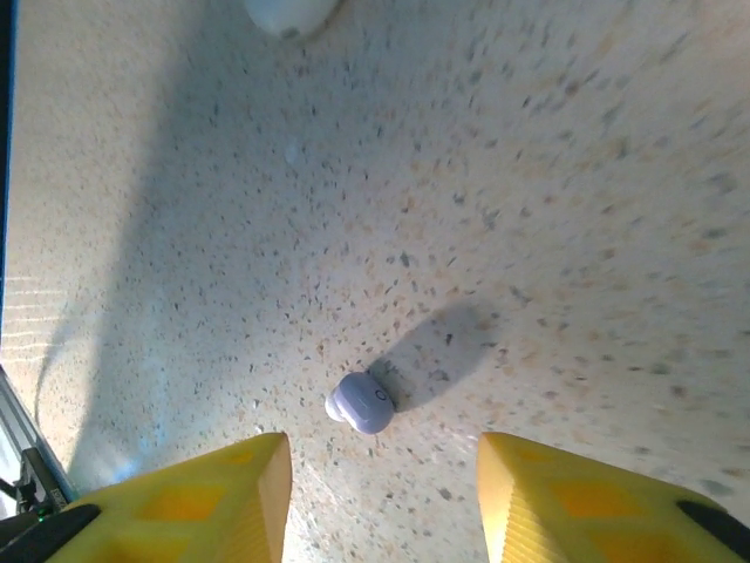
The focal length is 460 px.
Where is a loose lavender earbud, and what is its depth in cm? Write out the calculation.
Location: (366, 402)
Opposite edges: (338, 383), (383, 428)
Span in the image = √((383 - 338)² + (428 - 383)²) = 64 px
Real span ≈ 2.0 cm
Depth = focal length · real span / span in the image = 460 · 2.0 / 64 = 14.4 cm
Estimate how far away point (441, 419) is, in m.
0.142
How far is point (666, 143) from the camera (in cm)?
10.3
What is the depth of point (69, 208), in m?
0.361
